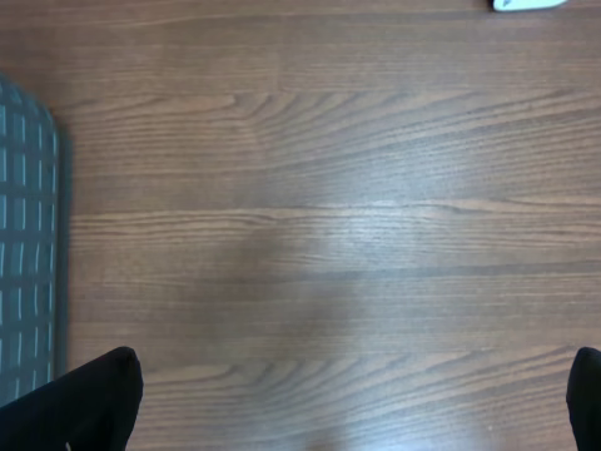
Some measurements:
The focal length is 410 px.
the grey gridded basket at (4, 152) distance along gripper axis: 24.5 cm
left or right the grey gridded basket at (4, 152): left
